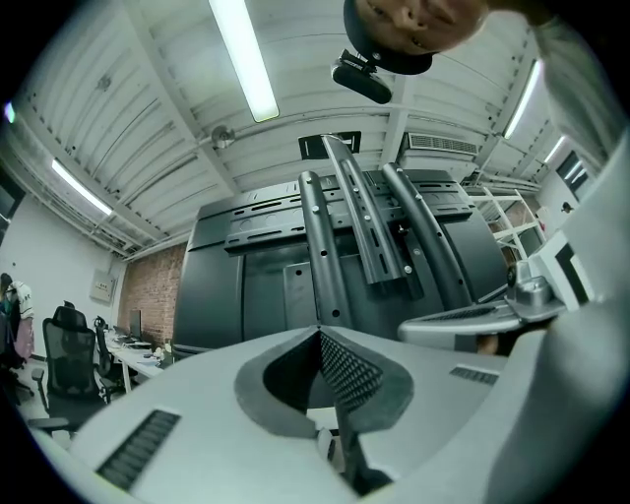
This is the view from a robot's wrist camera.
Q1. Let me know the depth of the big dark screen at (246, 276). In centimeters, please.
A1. 35.1 centimeters.

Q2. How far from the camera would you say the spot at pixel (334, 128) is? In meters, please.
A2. 1.280 meters.

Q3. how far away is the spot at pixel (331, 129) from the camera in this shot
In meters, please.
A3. 1.288 meters.

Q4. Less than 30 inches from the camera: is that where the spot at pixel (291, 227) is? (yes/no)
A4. Yes.

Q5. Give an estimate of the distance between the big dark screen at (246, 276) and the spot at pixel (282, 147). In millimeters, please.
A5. 1619 millimeters.

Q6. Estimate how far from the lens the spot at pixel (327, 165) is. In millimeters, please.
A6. 1702 millimeters.

